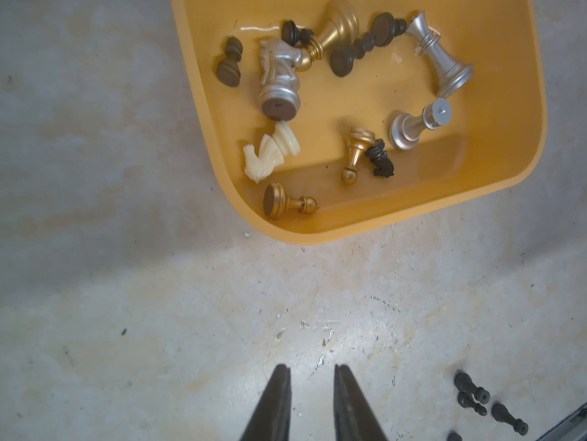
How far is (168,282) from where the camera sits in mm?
171

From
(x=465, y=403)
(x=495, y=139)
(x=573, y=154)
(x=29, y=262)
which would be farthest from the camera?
(x=573, y=154)

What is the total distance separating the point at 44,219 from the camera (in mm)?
155

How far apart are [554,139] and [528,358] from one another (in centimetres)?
23.7

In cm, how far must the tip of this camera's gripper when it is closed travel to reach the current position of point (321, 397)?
13.4

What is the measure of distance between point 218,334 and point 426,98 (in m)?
0.258

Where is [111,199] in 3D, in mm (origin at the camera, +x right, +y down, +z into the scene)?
(-117, -13, 165)

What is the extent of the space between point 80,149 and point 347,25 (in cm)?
19.9

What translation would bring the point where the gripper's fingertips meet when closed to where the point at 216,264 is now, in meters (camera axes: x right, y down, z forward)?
(-0.059, -0.023, 0.086)

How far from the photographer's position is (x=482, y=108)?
217mm

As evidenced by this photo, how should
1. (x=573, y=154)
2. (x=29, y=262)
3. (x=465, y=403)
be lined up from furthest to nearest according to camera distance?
(x=573, y=154)
(x=465, y=403)
(x=29, y=262)

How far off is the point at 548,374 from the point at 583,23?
1.303 ft

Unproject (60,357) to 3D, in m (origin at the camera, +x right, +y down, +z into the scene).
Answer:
(-0.144, 0.079, 0.155)

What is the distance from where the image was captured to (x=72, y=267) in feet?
0.519

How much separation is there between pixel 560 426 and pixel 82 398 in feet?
1.613

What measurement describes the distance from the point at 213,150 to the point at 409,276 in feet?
0.636

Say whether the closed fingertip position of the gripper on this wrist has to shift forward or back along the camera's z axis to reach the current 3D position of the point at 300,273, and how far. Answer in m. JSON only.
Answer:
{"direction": "forward", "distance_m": 0.103}

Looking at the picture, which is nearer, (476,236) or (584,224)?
(476,236)

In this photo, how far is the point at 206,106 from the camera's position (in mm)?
122

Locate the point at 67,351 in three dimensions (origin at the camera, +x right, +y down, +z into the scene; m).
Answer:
(-0.140, 0.076, 0.156)

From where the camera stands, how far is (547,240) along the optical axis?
272 millimetres

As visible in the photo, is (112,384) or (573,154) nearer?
(112,384)

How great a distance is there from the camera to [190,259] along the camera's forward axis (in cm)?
17.6

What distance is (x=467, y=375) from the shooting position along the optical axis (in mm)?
233

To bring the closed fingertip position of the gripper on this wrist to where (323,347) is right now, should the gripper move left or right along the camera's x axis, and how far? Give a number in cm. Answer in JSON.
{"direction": "right", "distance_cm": 2.1}

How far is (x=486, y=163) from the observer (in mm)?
208

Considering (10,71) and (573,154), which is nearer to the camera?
(10,71)
